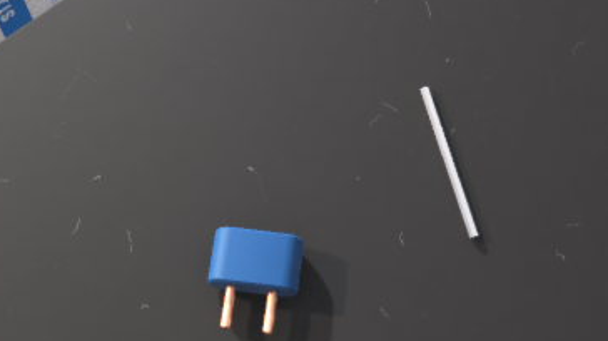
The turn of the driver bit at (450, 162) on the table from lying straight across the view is 76 degrees.
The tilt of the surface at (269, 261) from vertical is 90 degrees.
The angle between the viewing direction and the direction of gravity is 20 degrees.
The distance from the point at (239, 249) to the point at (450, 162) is 0.111 m.
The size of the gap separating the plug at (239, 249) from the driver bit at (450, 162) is 0.077 m.
